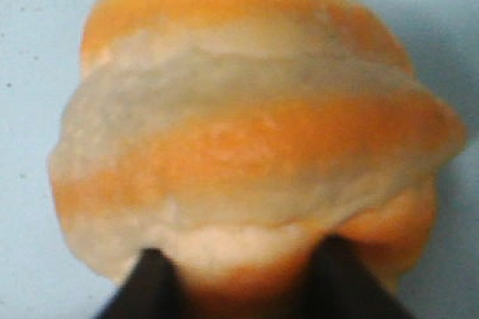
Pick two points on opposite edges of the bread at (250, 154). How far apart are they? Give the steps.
Actual size ≈ 7.3 cm
Endpoints: (78, 89), (432, 223)
Apparent size = √((432 − 78)² + (223 − 89)²) = 379 px
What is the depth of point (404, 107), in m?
0.109
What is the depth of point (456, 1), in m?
0.161
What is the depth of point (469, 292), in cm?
13.8
